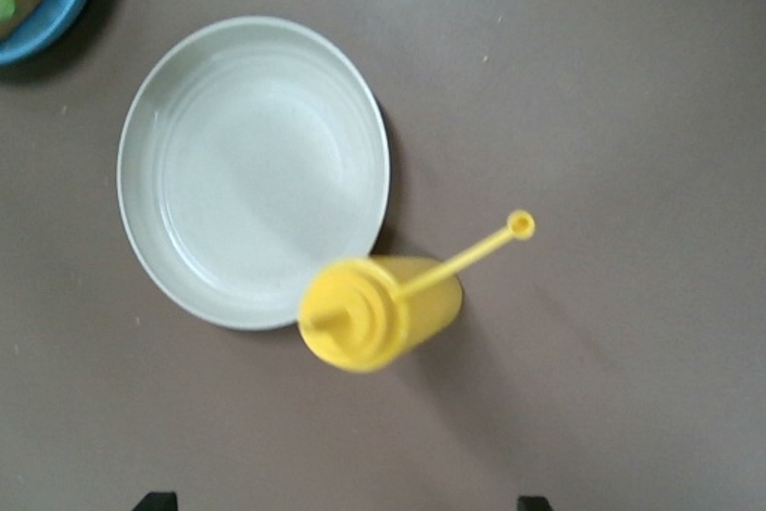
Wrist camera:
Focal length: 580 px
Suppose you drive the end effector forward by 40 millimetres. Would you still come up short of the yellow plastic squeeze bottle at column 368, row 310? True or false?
true
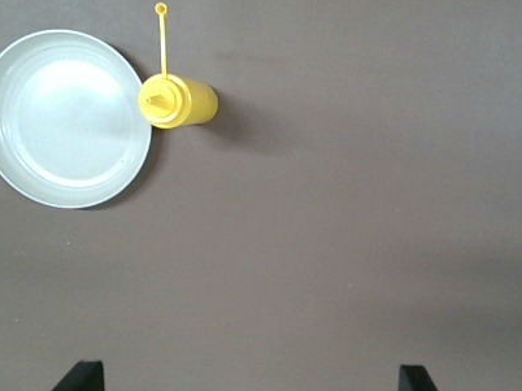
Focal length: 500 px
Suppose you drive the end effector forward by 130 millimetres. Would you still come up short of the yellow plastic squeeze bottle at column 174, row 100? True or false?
true
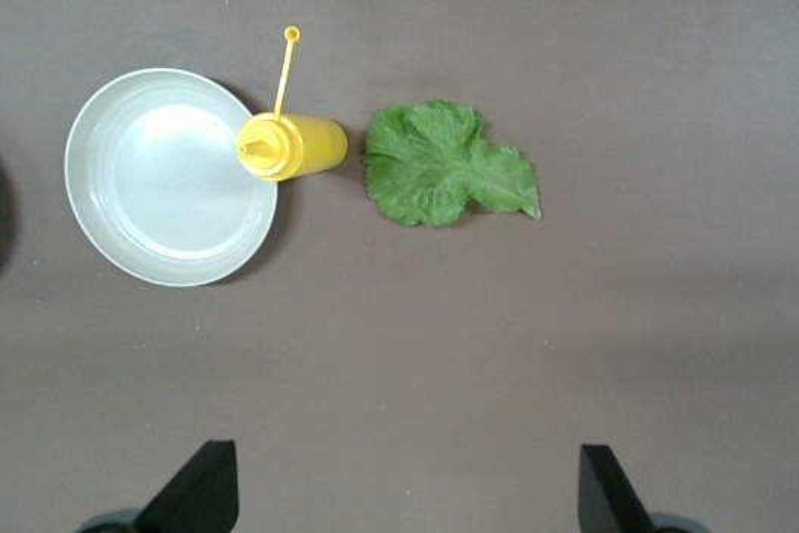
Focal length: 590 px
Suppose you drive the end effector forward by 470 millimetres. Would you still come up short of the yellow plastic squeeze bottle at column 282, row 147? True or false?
false
